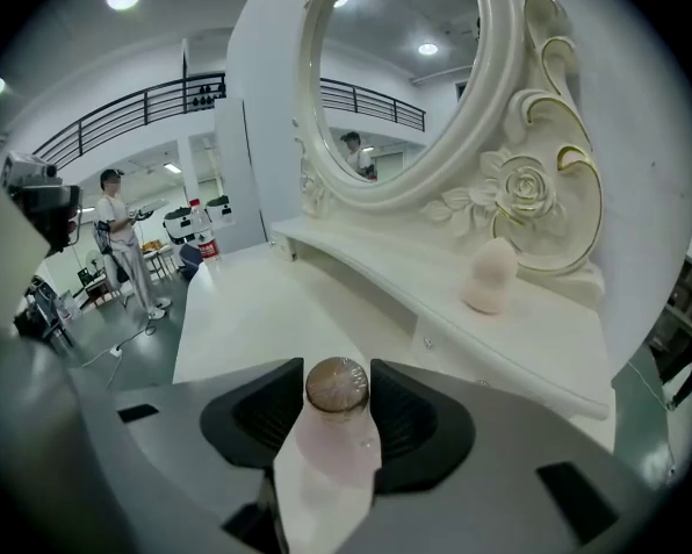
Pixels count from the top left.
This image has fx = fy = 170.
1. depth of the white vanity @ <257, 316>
11.0 inches
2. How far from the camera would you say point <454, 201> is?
7.7 inches
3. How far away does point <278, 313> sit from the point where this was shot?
11.2 inches
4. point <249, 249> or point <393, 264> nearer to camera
point <393, 264>
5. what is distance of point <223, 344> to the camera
8.7 inches
